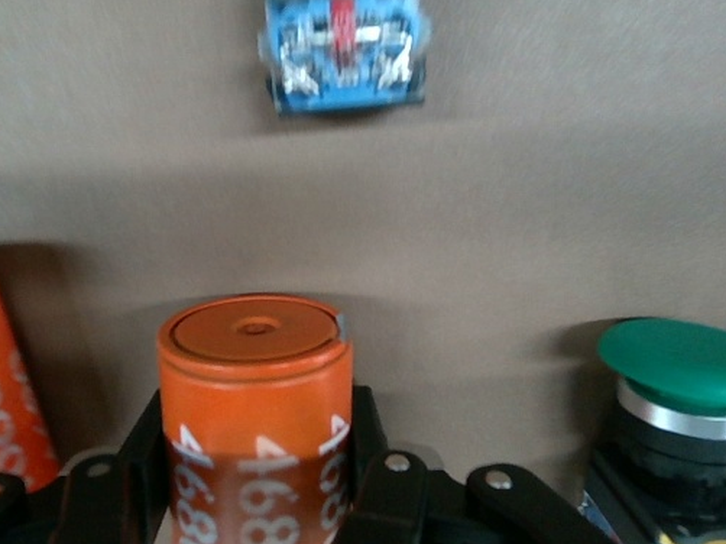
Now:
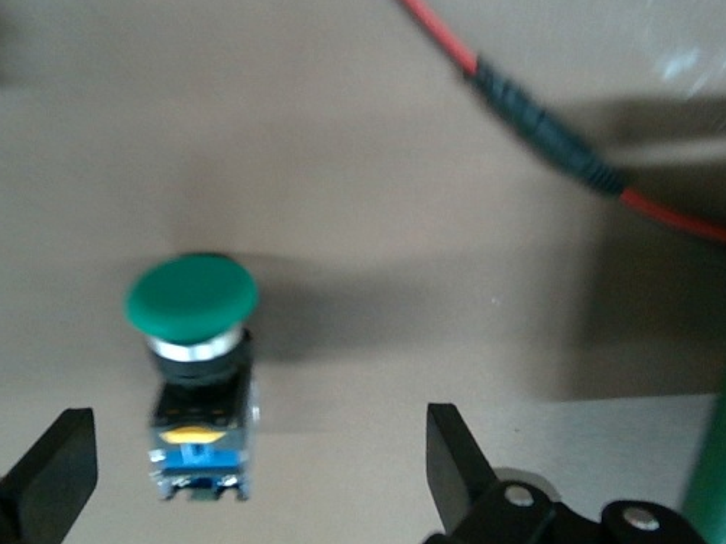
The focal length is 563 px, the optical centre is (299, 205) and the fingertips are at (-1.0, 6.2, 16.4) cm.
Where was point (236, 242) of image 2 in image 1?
[684, 307]
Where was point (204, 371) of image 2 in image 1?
out of view
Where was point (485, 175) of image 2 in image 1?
out of view
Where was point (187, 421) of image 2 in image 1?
[719, 533]
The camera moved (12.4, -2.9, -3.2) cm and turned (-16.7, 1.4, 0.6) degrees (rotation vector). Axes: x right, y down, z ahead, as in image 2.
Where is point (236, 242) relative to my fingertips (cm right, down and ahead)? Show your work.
In image 1: (684, 307)
Lens distortion: small
Without the rotation = (684, 307) rotated by (16.7, -1.4, -0.6) degrees = (661, 137)
Shift in x = 661 − 236 = 425 px
Pixels from centre = 661 − 299 = 362 px
Depth = (focal length × move right − pixels from centre × move ahead) / shift = (563 × 12.4 − 362 × (-3.2)) / 425 = (6981.2 − (-1158.4)) / 425 = 8139.6 / 425 = 19.2 cm
Right of the camera = (x − centre x) × depth / focal length = (236 − 299) × 19.2 / 563 = -2.1 cm
Down from the camera = (y − centre y) × depth / focal length = (242 − 205) × 19.2 / 563 = 1.3 cm
From the fingertips = (right, down, depth) − fingertips = (-2.1, 1.3, 19.2) − (-1.0, 6.2, 16.4) = (-1.1, -4.9, 2.8) cm
Would closing now pinch that exact spot? no
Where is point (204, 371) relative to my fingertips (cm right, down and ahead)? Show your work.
In image 1: out of view, so can't triangulate
Depth ≈ 17.1 cm
Right of the camera = (x − centre x) × depth / focal length = (204 − 299) × 17.1 / 563 = -2.9 cm
Down from the camera = (y − centre y) × depth / focal length = (371 − 205) × 17.1 / 563 = 5.0 cm
From the fingertips = (right, down, depth) − fingertips = (-2.9, 5.0, 17.1) − (-1.0, 6.2, 16.4) = (-1.9, -1.2, 0.7) cm
Would closing now pinch that exact spot? maybe
